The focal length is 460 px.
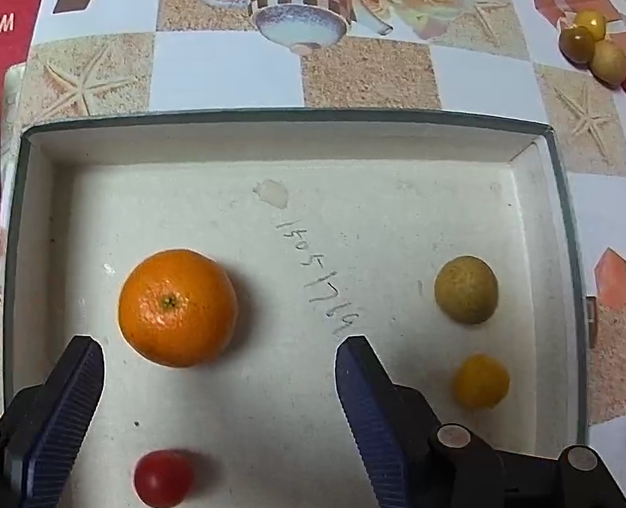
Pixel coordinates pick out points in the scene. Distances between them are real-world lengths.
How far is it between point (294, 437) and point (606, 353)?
0.166 m

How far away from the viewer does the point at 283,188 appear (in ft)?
0.590

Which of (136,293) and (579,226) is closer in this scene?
(136,293)

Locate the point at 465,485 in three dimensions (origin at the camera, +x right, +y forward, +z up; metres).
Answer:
(0.027, 0.069, -0.039)

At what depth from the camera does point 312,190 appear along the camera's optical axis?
0.182 meters

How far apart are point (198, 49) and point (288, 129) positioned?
0.068 metres

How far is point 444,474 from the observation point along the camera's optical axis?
0.075 meters

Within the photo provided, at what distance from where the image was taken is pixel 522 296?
194mm

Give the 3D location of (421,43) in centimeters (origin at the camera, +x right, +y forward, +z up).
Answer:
(5.8, 21.1, 10.2)

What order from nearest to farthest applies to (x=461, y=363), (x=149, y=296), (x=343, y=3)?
(x=149, y=296), (x=461, y=363), (x=343, y=3)

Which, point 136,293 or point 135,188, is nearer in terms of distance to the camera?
point 136,293

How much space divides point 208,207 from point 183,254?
35 millimetres

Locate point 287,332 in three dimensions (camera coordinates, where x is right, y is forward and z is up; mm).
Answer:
(-9, 169, -29)

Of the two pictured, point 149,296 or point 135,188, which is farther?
point 135,188

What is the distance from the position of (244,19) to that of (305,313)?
136 millimetres

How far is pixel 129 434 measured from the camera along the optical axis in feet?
0.499

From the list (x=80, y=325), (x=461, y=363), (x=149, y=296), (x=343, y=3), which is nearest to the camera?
(x=149, y=296)

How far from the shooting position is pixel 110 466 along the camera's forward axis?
0.148 m

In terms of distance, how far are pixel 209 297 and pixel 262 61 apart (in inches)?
4.47

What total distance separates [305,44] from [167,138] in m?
0.085

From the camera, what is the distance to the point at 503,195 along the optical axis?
0.201 metres

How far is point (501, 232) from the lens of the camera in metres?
0.197

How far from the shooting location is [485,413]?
0.179 metres
